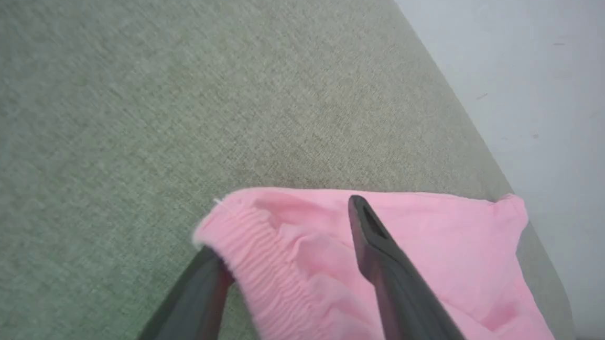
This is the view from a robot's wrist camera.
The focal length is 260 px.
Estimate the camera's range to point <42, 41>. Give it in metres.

about 0.098 metres

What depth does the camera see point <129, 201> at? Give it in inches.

about 4.1 inches

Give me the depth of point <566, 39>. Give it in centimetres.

about 35.5 centimetres

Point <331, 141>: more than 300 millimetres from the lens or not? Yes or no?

no

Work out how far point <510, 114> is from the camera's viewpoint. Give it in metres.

about 0.469 metres

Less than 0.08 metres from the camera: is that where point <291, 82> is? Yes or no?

no

